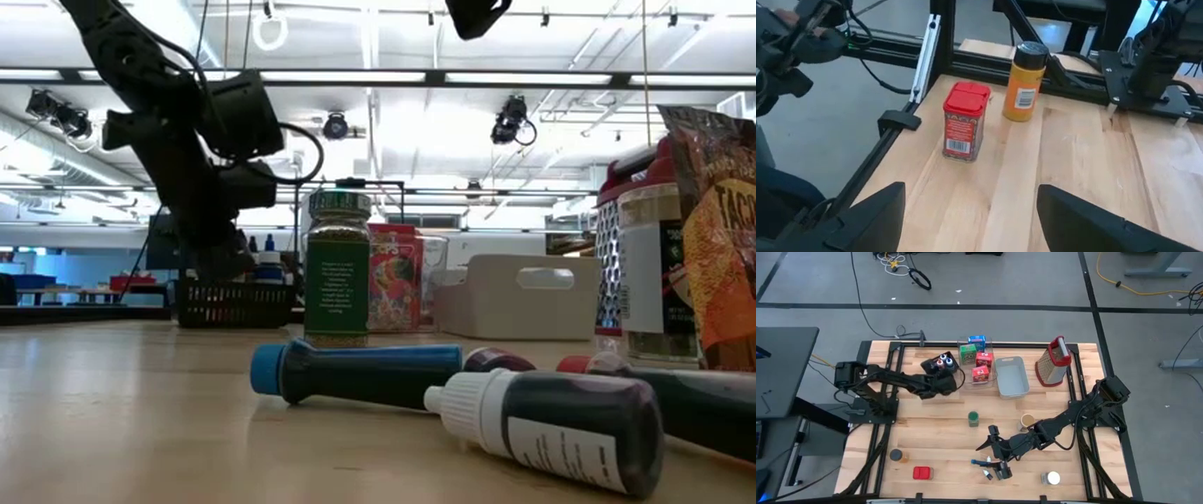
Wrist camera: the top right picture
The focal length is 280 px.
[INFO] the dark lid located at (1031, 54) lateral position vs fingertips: right: 9.6 cm
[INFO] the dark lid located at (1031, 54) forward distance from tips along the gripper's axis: 29.8 cm
